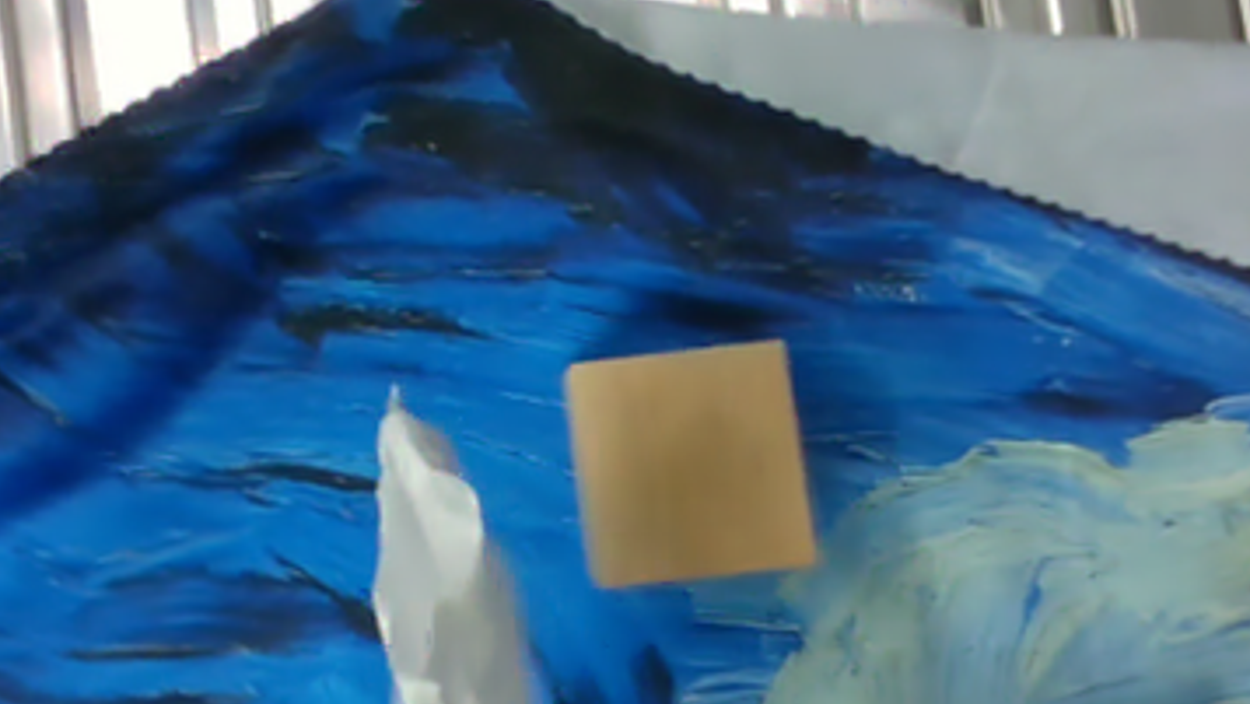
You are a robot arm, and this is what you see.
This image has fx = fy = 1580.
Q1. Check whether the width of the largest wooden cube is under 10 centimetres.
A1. Yes

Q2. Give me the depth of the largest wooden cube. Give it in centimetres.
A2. 41.3 centimetres

